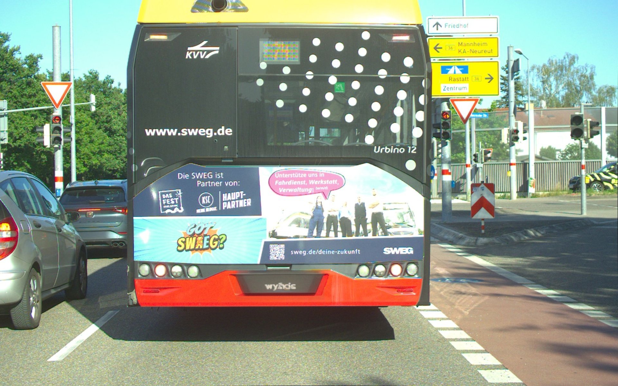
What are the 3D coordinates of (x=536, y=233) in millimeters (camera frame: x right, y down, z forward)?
(5181, 998, 24924)

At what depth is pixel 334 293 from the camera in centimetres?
908

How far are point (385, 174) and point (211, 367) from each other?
211 centimetres

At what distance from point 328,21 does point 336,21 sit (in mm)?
62

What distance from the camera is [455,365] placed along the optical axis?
348 inches

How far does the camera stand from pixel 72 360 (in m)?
9.00

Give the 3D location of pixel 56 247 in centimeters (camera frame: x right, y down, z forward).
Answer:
(-267, 62, 1175)

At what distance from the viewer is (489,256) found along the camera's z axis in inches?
780

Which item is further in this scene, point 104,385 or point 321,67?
point 321,67

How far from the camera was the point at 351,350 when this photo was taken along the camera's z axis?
9.44 metres

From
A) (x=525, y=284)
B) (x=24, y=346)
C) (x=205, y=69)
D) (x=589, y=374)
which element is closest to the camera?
(x=589, y=374)

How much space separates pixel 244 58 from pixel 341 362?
2580 millimetres

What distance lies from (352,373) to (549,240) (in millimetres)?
16059

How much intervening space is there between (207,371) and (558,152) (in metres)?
59.1

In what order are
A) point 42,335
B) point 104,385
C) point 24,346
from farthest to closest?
point 42,335, point 24,346, point 104,385

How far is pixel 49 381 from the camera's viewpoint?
8.22 m

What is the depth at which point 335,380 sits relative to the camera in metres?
8.14

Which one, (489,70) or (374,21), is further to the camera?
(489,70)

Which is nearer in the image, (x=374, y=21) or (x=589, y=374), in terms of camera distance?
(x=589, y=374)

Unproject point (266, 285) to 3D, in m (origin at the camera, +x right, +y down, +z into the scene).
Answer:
(-0.34, 0.80, 9.22)

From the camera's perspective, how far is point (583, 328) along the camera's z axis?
10.9 meters

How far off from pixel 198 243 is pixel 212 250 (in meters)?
0.13

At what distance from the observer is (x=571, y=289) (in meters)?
14.6
